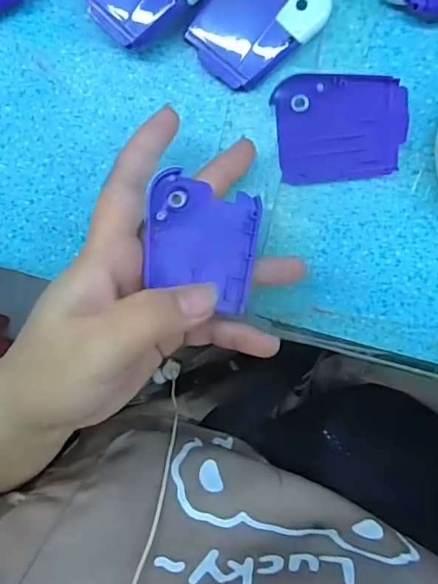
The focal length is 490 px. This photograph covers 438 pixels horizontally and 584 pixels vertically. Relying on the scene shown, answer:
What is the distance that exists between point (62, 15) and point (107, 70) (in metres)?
0.04

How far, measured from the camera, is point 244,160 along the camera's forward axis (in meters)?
0.23

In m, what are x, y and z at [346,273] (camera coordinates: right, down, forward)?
(0.066, -0.011, 0.267)

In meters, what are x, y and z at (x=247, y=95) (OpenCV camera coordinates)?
(0.014, -0.103, 0.250)

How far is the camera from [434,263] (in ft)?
0.86

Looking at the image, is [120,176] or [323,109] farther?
[323,109]

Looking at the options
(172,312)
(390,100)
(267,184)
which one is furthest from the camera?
(267,184)

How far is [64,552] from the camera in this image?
227 millimetres

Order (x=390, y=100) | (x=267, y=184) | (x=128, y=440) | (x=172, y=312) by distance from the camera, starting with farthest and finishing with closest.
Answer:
(x=128, y=440)
(x=267, y=184)
(x=390, y=100)
(x=172, y=312)

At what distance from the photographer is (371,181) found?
0.26 metres

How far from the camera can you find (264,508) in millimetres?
275

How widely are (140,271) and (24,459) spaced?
0.366 ft

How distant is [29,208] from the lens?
0.27m

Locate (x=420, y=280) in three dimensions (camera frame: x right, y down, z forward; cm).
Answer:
(10.3, -0.8, 26.5)

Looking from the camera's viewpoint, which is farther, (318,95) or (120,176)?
(318,95)

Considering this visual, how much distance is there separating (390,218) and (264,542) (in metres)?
0.17

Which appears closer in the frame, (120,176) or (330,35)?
(120,176)

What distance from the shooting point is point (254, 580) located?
0.23m

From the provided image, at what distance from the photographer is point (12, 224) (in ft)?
0.89

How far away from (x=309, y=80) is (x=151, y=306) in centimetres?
13.3

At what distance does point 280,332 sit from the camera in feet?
0.90

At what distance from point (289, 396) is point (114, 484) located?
175 mm

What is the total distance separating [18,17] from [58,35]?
0.084 feet
